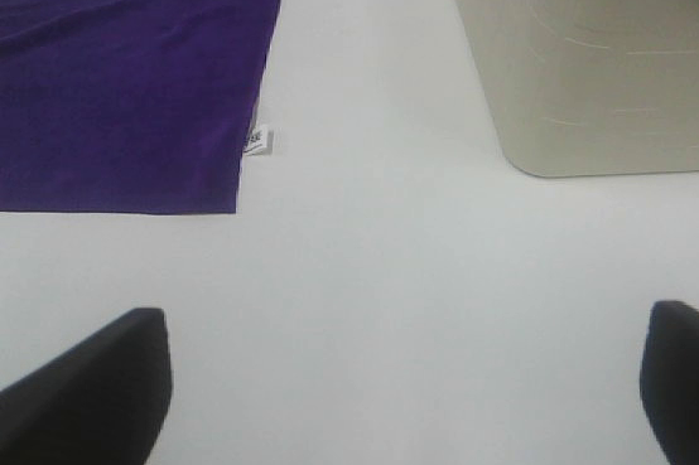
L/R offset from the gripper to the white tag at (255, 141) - left by 10.4 cm
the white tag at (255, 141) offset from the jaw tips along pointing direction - 35.6 cm
